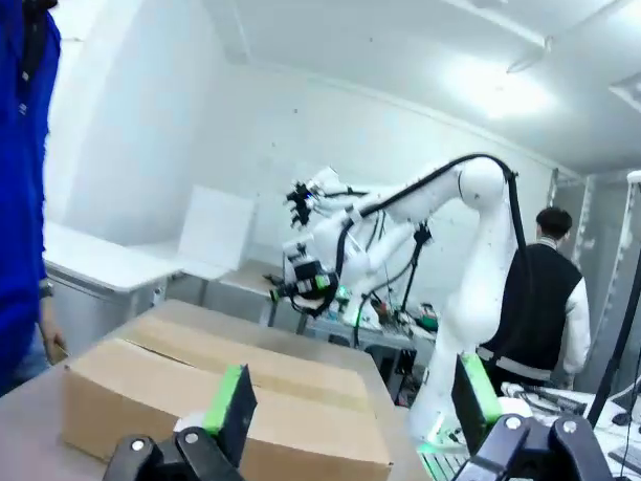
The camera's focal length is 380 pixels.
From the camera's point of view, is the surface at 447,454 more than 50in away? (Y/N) N
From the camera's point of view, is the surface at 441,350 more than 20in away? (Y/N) Y
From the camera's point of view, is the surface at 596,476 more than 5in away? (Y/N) N
